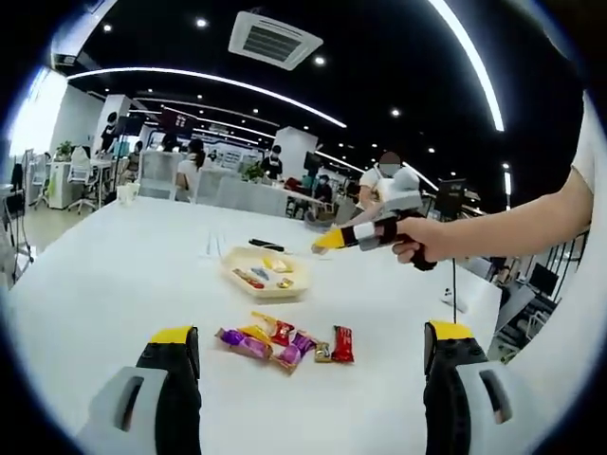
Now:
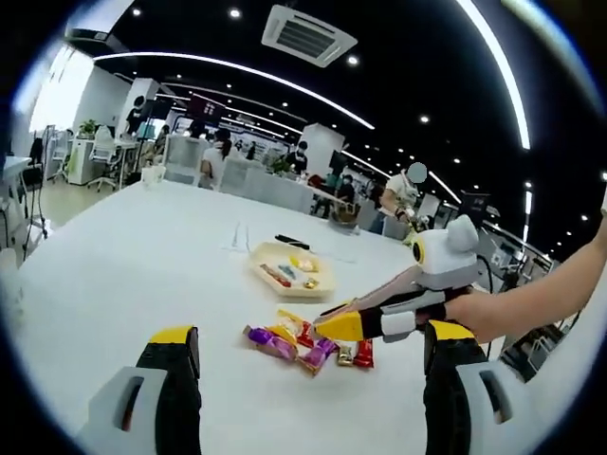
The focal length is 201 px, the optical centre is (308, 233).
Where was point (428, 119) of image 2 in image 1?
[399, 113]
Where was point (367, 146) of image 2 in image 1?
[341, 145]
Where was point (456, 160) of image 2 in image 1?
[431, 150]
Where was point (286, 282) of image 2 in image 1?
[259, 283]
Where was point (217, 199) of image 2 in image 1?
[193, 210]
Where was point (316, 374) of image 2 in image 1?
[293, 372]
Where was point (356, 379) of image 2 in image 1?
[335, 374]
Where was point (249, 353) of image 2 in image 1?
[224, 354]
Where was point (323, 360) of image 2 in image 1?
[299, 357]
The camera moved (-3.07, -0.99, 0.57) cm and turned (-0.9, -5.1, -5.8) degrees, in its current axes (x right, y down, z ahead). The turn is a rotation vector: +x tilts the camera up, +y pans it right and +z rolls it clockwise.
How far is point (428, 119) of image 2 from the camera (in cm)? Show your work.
In image 1: (399, 113)
Lens distortion: too large to triangulate
Estimated depth ≈ 286.0 cm
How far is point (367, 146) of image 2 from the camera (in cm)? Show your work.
In image 1: (341, 145)
Lens distortion: too large to triangulate
Estimated depth ≈ 515.0 cm
